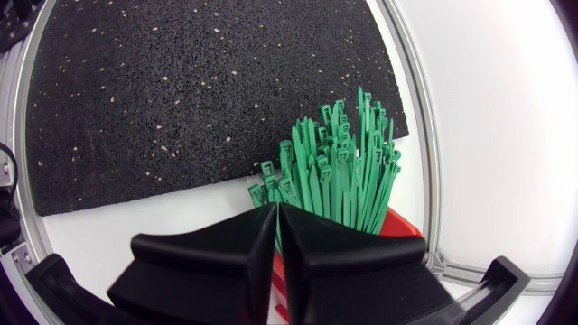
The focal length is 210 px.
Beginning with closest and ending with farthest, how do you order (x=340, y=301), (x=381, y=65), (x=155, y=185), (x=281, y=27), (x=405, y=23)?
(x=340, y=301), (x=155, y=185), (x=281, y=27), (x=381, y=65), (x=405, y=23)

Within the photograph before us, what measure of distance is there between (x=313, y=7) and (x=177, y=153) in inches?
11.26

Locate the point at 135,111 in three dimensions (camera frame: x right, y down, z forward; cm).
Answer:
(-13.9, -3.9, 15.8)

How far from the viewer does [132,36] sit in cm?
15.3

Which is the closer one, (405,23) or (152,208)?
(152,208)

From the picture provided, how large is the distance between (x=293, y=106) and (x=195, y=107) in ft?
0.356

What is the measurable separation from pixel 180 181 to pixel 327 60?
23.8cm

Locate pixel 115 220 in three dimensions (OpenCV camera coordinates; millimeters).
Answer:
(-163, 68, 146)

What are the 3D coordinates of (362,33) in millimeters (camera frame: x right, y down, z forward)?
(149, -215, 307)

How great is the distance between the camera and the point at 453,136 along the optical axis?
0.345 metres

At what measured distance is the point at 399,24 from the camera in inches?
14.11

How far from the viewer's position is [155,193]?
0.540 feet

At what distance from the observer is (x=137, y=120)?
0.159 meters

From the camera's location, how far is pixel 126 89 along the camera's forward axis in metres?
0.154

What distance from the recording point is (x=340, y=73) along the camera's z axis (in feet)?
0.887

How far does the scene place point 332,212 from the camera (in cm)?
15.7

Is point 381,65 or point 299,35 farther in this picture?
point 381,65

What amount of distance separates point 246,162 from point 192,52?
0.130 metres

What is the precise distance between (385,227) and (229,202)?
0.570 feet

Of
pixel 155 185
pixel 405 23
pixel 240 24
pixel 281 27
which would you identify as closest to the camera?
pixel 155 185

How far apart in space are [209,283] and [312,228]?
3.8cm

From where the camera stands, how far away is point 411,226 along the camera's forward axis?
17.3 centimetres

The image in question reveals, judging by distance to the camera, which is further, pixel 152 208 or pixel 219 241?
pixel 152 208
